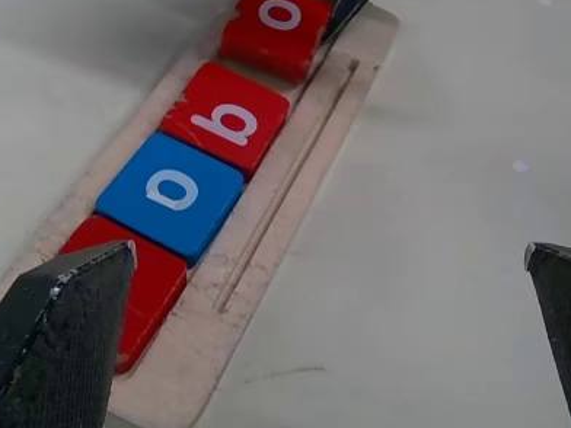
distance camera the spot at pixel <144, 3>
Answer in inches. 8.1 inches.
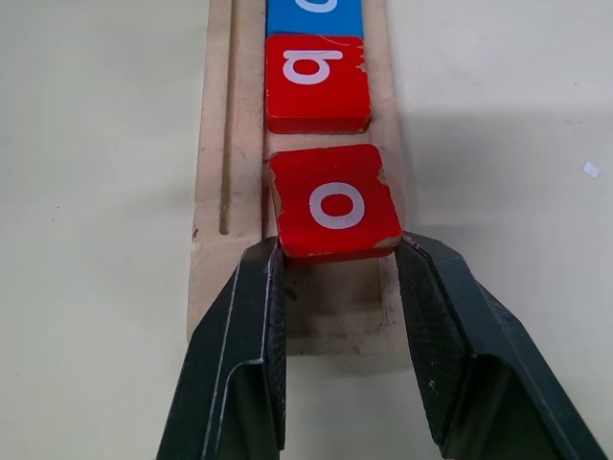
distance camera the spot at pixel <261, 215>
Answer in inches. 4.3 inches.
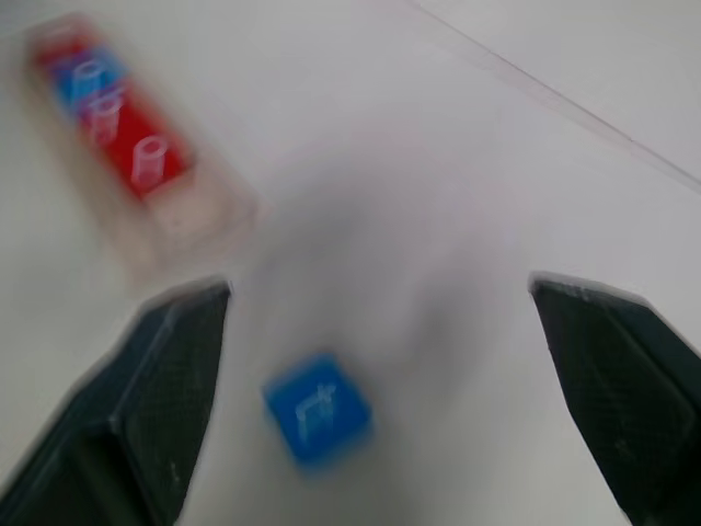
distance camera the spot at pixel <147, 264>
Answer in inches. 7.3 inches.
